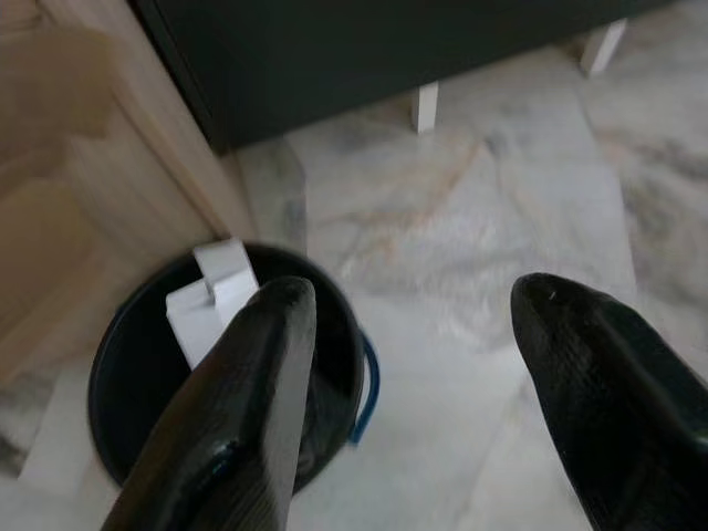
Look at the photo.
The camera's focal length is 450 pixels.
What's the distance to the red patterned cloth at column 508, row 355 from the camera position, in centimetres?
I don't see any red patterned cloth in this image.
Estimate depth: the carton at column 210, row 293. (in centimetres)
52.2 centimetres.
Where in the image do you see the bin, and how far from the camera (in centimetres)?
column 121, row 376, 48.8 centimetres
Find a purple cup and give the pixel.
I can't find the purple cup in this picture.
